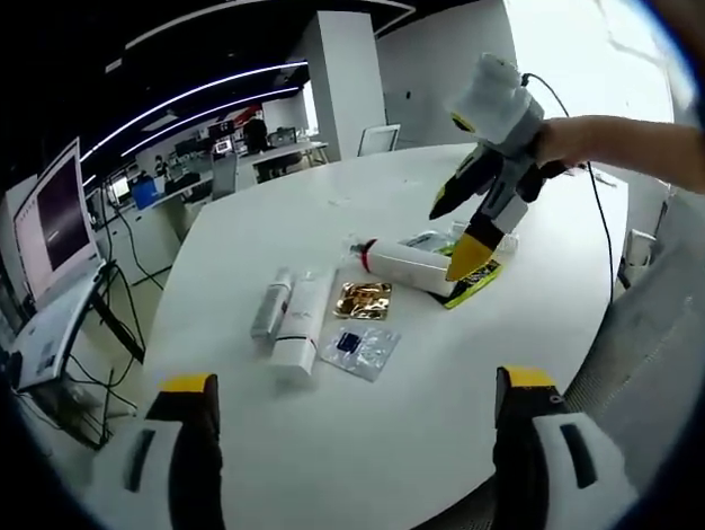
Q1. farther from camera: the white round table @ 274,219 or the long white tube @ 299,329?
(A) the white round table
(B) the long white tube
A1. A

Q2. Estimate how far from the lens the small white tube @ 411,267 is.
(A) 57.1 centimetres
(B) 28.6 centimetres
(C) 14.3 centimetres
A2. B

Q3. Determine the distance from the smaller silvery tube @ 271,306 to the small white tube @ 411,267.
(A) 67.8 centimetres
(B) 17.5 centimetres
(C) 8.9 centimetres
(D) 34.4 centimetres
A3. B

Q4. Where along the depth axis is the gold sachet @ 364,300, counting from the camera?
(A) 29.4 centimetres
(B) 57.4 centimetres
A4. A

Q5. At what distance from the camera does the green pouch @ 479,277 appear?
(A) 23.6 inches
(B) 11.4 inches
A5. B

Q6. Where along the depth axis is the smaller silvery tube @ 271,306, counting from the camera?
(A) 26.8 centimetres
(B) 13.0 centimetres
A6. A

